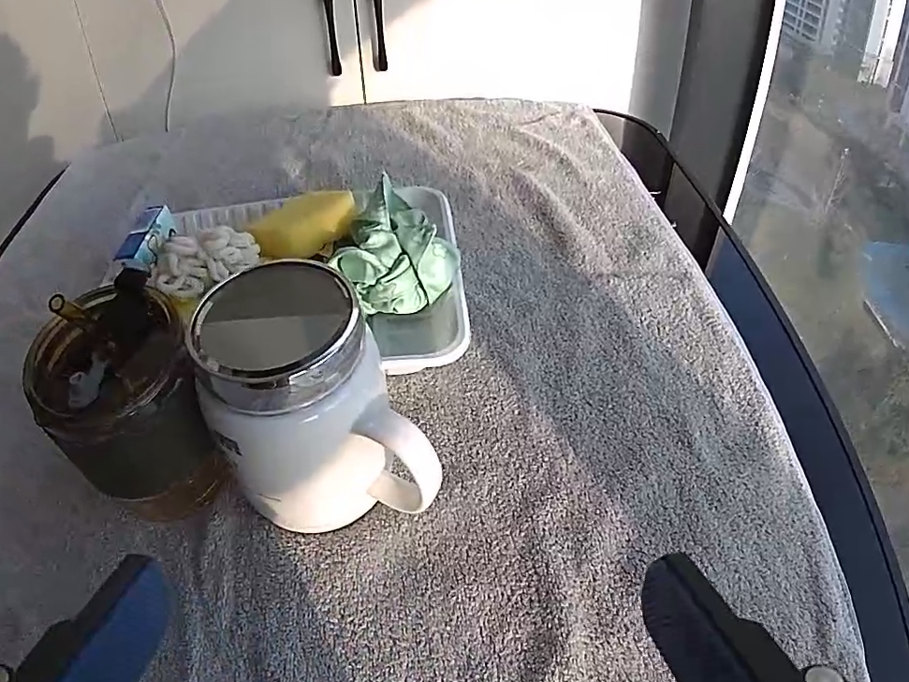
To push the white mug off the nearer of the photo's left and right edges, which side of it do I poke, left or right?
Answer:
right
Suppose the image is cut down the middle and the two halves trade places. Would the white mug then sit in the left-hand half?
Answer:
no
